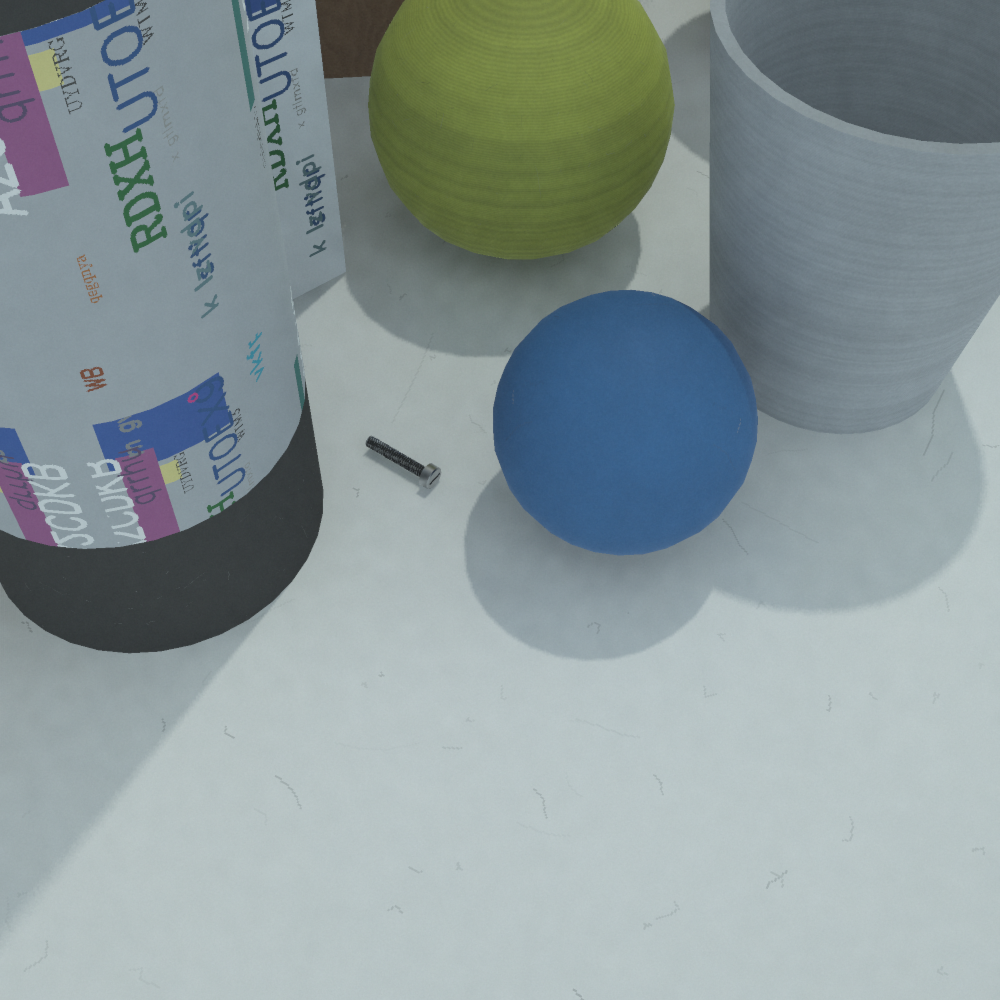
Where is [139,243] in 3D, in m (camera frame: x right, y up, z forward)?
(-0.055, 0.039, 0.203)

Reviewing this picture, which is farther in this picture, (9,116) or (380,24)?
(380,24)

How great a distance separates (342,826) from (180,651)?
0.05m

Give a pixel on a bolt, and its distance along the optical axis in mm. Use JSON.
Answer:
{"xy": [406, 462], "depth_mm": 314}

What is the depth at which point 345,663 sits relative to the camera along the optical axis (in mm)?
287

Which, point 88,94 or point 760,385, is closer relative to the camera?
point 88,94

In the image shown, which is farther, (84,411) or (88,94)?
(84,411)

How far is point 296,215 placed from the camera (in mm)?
330

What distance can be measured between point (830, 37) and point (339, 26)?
0.15 meters

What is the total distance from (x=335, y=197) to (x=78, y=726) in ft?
0.47

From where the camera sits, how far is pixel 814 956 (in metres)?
0.25

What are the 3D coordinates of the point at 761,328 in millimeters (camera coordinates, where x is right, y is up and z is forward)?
(59, 39, 304)

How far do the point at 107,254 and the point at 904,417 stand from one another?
20.1cm

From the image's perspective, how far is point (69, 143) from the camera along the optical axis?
18.4cm

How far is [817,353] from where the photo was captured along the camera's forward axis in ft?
0.98

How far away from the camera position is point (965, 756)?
0.902 feet

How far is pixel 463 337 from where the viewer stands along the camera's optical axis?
1.124 ft

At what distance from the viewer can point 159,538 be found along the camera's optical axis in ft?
0.84
